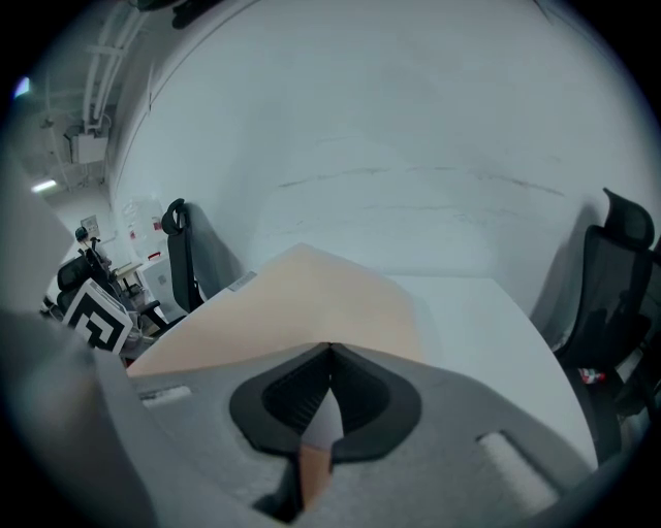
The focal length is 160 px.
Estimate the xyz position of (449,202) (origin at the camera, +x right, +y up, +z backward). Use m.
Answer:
(0.332, 0.170, -0.359)

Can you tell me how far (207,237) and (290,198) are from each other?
22.70 inches

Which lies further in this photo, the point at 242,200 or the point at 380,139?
the point at 242,200

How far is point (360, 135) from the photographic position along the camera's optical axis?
0.36 meters

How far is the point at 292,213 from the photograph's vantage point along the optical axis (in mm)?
513

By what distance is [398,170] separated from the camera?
0.37m

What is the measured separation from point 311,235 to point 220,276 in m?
0.66

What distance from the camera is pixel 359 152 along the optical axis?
378mm

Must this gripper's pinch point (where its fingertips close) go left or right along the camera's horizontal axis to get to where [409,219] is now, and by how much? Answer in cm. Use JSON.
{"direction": "right", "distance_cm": 23.3}

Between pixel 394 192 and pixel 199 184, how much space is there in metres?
0.86

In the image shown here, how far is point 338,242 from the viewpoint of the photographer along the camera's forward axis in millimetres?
509

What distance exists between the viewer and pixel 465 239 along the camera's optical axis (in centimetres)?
38.1

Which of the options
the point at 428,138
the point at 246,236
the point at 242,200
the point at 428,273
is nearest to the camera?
the point at 428,138

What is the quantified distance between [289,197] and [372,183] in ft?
0.89

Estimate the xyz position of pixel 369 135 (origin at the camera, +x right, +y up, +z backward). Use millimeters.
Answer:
(104, 352, -352)

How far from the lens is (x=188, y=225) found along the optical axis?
702 mm

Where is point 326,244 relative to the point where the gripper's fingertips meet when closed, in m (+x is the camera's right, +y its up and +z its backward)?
(-0.008, 0.115, -0.417)

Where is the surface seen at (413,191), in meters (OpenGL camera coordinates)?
(0.228, 0.200, -0.380)

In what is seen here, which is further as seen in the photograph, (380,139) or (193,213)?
(193,213)

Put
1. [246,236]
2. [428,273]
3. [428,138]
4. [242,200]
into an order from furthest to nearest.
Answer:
[246,236], [242,200], [428,273], [428,138]

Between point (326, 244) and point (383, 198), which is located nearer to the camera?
point (383, 198)

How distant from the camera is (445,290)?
14.95 inches

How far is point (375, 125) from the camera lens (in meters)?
0.33

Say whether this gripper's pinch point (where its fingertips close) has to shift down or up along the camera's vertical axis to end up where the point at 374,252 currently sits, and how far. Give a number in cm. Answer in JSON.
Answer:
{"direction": "up", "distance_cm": 8.8}

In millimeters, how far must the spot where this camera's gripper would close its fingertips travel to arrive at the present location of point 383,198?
419

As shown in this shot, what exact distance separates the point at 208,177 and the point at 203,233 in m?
0.30

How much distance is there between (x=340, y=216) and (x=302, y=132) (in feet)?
0.96
